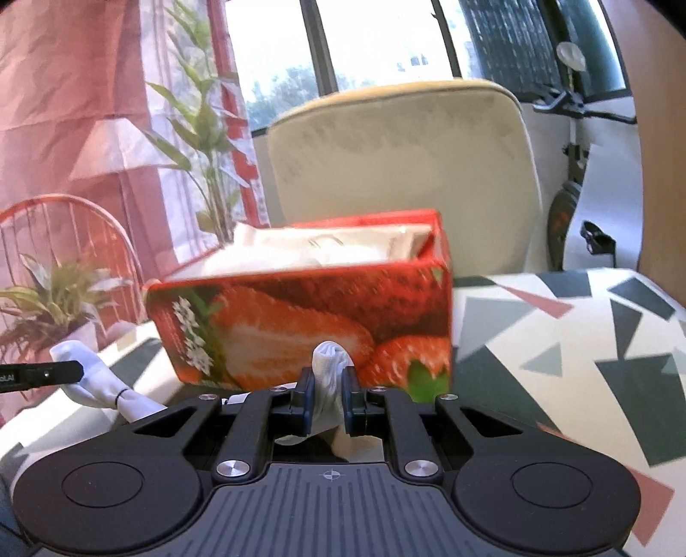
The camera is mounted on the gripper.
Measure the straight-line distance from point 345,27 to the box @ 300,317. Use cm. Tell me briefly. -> Estimated: 195.4 centimetres.
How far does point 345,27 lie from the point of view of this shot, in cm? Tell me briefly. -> Close to 136.0 centimetres.
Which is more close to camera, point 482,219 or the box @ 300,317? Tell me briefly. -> Should be the box @ 300,317.
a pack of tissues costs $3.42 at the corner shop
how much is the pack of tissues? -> the pack of tissues costs $3.42.
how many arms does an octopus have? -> an octopus has eight arms.
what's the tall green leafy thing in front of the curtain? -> it's a plant with long green leaves.
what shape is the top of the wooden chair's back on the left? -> rounded, like an arch
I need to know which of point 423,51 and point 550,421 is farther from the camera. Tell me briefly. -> I'd go with point 423,51.
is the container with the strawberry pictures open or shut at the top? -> open at the top
